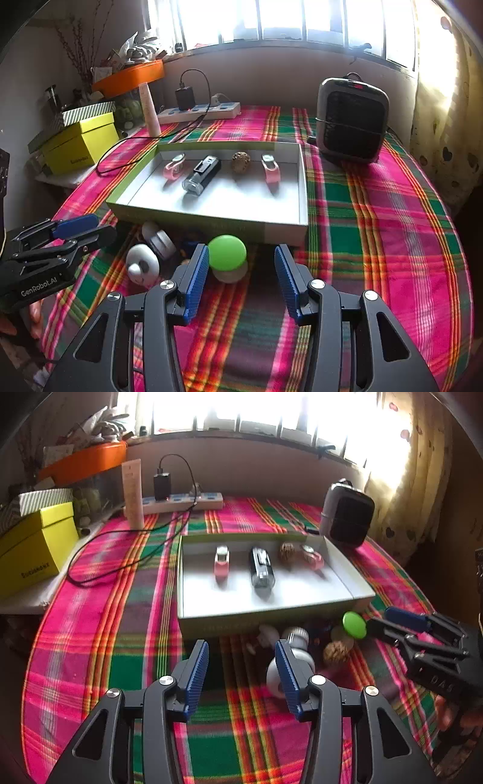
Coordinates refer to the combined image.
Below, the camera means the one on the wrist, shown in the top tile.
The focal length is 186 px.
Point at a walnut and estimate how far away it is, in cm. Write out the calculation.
Location: (241, 162)
Edges: (241, 151), (241, 173)
Apparent size = 173 - 151 = 22 px
Real size: about 2.9 cm
Distance = focal length * real size / apparent size = 186 * 2.9 / 22 = 24.5 cm
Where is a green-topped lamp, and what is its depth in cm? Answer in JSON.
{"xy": [226, 254], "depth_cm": 14.5}
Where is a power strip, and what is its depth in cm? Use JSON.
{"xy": [199, 111], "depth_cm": 44.3}
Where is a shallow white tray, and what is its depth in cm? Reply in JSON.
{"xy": [208, 219], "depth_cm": 16.8}
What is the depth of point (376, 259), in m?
0.149
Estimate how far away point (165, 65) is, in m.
0.513
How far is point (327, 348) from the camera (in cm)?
4.1
